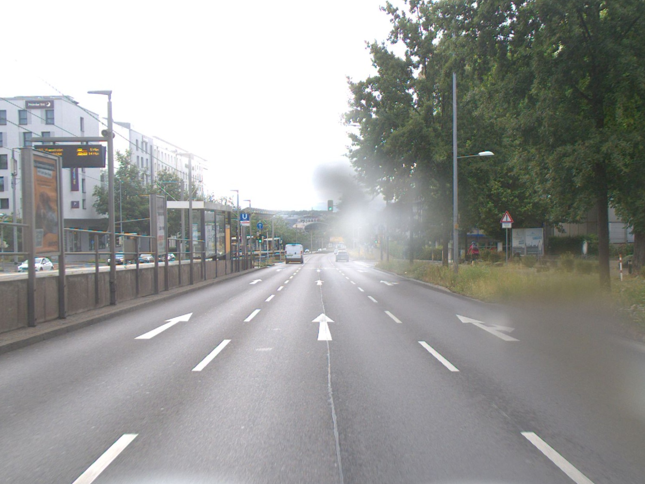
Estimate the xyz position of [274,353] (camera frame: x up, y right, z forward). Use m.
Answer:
(-1.57, -0.71, 10.25)

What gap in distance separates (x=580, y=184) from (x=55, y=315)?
10.7 metres

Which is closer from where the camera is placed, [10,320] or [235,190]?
[10,320]

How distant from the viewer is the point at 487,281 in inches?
1017

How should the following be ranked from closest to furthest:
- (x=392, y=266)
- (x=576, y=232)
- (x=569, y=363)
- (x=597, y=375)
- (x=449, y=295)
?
(x=597, y=375) → (x=569, y=363) → (x=449, y=295) → (x=392, y=266) → (x=576, y=232)

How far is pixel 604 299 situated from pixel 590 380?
5.40 metres

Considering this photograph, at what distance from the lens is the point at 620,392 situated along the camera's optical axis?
24.5 feet

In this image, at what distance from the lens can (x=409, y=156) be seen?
3598 cm

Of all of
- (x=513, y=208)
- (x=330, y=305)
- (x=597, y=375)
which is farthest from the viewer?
(x=513, y=208)

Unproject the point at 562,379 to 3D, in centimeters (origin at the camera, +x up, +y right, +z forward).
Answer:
(-159, 291, 833)

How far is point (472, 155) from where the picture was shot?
34.0m

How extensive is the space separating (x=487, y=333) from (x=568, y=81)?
18.3 feet

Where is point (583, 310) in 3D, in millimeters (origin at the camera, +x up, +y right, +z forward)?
(-1389, 5529, 14579)

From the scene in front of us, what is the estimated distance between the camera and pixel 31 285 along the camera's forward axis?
1239cm

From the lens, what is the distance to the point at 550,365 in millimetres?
9202

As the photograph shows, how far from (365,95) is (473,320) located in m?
21.0

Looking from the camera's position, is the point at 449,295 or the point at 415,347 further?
the point at 449,295

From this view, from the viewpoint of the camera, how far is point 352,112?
34864 mm

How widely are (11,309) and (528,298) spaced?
12116 millimetres

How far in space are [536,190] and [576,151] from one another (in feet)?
7.82

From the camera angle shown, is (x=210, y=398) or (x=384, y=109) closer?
(x=210, y=398)

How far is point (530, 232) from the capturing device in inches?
2031

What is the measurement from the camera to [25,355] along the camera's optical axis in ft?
32.6
